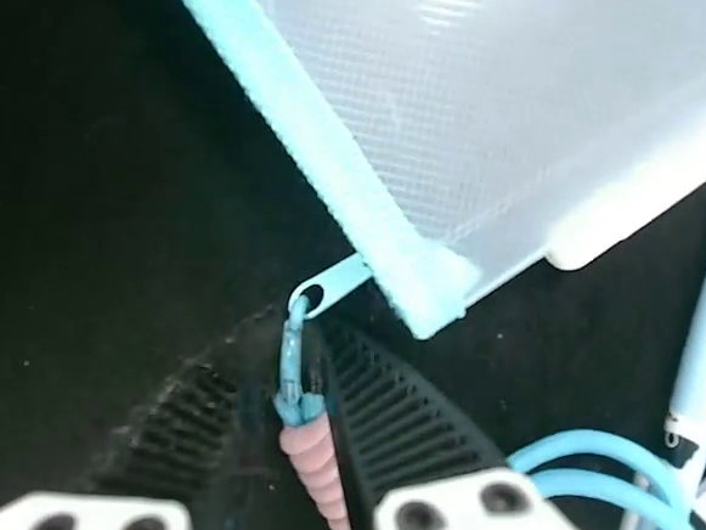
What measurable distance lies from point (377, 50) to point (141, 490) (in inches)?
4.03

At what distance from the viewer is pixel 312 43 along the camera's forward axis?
4.95 inches

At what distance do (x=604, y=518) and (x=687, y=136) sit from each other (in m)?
0.103

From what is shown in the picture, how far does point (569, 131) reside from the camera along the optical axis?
0.453 ft

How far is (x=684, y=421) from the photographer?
0.148 m

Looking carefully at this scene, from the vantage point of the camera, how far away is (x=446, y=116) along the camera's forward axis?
13.4 centimetres

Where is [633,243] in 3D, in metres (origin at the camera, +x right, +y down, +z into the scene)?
(0.070, -0.005, 0.141)

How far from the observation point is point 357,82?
129 millimetres

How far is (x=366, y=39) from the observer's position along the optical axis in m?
0.127

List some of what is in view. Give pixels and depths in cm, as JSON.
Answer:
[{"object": "pink tassel", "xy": [317, 467], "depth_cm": 12.8}]

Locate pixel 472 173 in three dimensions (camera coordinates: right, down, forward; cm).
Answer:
(2.9, -2.3, 13.7)

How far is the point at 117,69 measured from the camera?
0.116 m

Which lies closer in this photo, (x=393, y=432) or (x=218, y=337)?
(x=393, y=432)

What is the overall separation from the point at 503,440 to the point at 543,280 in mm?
43

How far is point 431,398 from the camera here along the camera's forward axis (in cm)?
10.0

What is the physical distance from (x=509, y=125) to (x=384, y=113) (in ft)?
0.103
